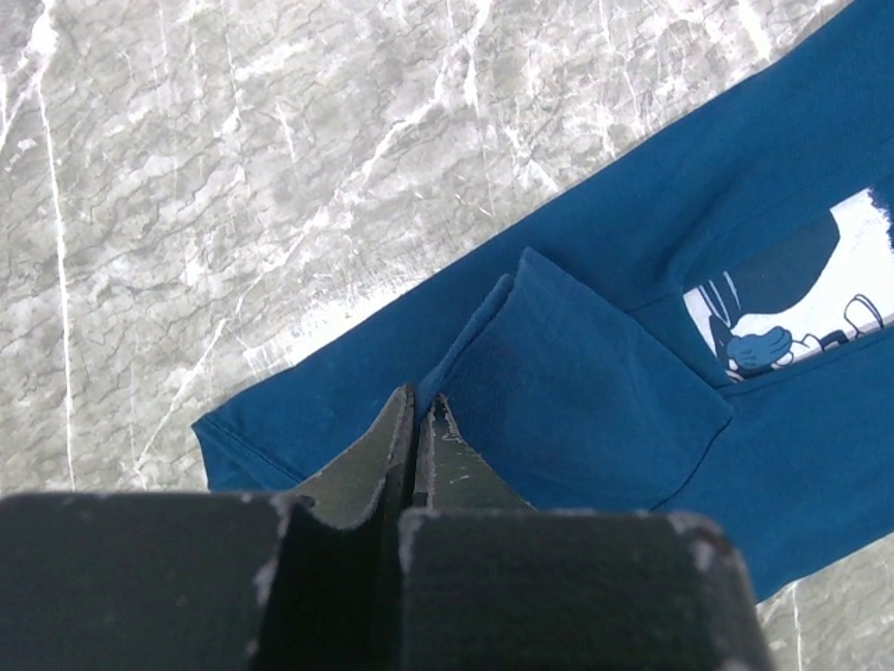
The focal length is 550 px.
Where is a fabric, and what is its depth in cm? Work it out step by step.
Position in the image: (672, 345)
Edges: (532, 214), (771, 590)
Apparent size = √((771 - 532)² + (590 - 214)²) = 446 px
Actual size ≈ 23.3 cm
Depth = focal length × actual size / apparent size = 550 × 23.3 / 446 = 28.7 cm
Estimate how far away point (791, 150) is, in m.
0.265
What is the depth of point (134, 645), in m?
0.029
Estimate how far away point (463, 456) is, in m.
0.097
